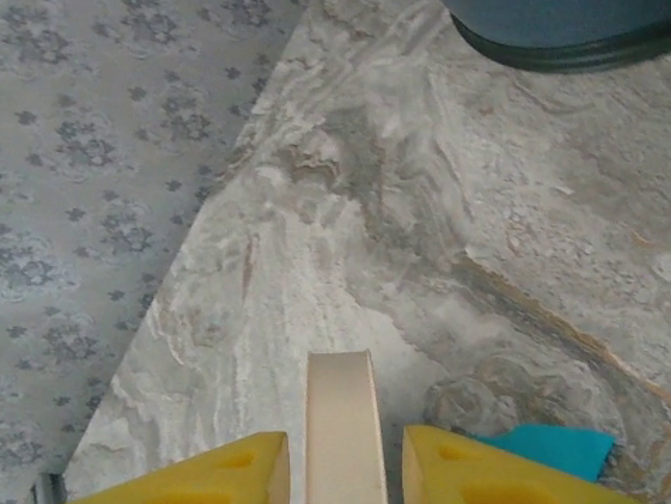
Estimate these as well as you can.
Question: is the patterned wall seen at (56, 120) further away than 32 centimeters from cam
Answer: Yes.

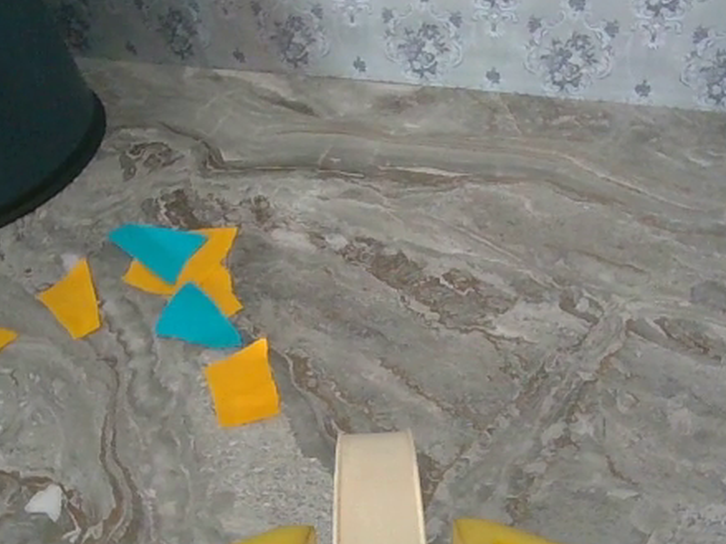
Question: is pixel (558, 152) further away than 34 centimeters from cam
Answer: Yes.

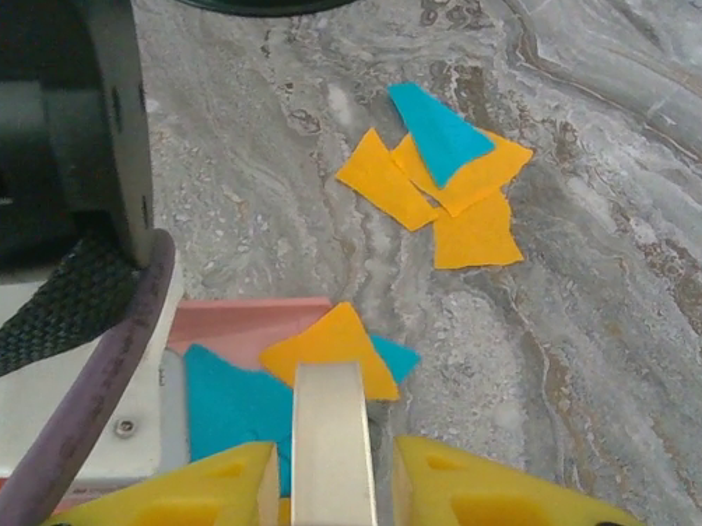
Question: is the loose paper scraps seen at (445, 182) further away than 10 centimeters from cam
Answer: Yes.

